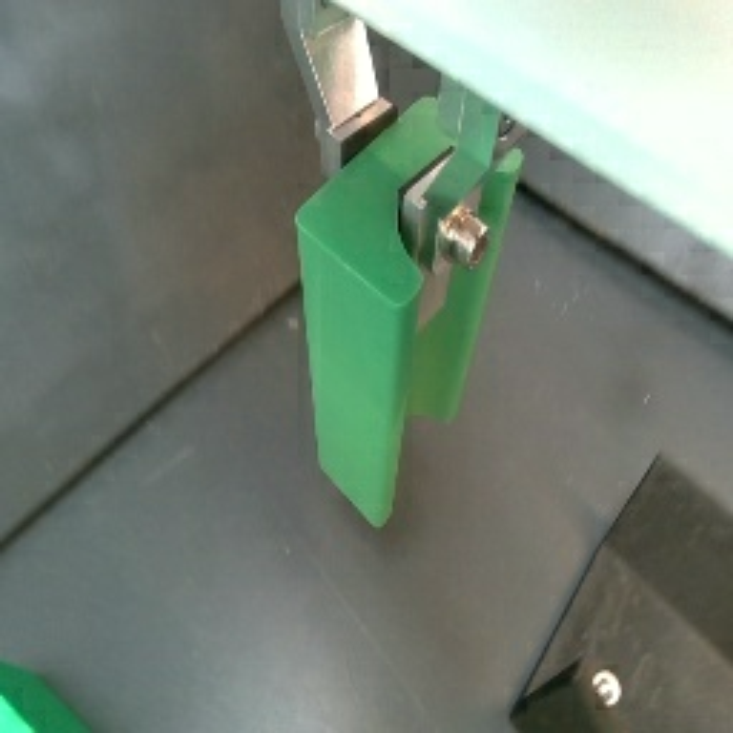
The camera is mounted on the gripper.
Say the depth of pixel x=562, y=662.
I'd say 19.0cm.
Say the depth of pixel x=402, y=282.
I'd say 11.8cm.
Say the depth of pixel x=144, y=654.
I'd say 20.2cm.
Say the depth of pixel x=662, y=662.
I'd say 18.9cm.
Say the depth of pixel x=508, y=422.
I'd say 25.2cm.
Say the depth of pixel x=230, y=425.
I'd say 25.6cm.
